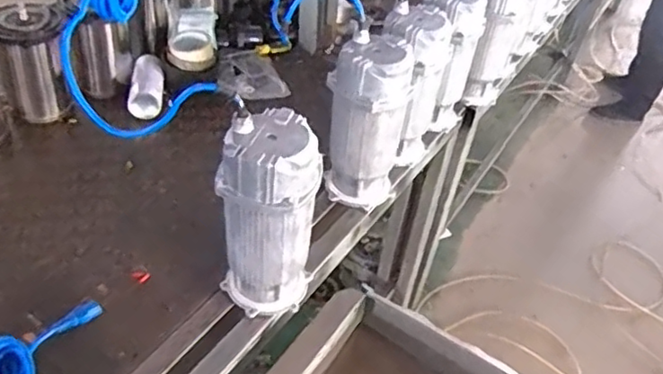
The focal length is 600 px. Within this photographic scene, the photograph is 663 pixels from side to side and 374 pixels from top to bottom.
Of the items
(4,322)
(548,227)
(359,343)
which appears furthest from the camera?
(548,227)

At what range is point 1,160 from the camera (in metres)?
1.15

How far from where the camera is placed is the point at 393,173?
3.905 ft

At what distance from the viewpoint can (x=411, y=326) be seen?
37.98 inches

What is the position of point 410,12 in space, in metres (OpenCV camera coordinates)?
(0.145, -0.321, 1.096)

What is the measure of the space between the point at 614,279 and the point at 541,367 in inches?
21.77

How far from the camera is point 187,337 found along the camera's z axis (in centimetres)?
88.1

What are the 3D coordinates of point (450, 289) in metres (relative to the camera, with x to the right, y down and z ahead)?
(0.421, 0.364, 2.108)

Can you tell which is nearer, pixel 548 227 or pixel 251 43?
pixel 251 43

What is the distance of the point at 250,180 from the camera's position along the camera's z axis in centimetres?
74.9

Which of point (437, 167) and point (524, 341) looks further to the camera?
point (524, 341)

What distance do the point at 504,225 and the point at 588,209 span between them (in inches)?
16.10

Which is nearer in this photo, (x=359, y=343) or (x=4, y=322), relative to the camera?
(x=4, y=322)

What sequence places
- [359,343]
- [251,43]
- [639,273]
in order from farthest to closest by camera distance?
[639,273] > [251,43] > [359,343]

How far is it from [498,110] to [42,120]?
211.7cm

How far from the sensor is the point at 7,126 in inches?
46.33

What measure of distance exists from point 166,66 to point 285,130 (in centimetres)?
59.6

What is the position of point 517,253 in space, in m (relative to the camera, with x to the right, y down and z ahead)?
(0.738, 0.261, 2.361)

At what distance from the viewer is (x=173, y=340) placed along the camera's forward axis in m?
0.87

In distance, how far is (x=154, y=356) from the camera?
84.7cm

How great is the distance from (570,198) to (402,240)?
122.4cm

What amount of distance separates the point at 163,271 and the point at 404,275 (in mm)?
926

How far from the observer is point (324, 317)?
3.038 feet
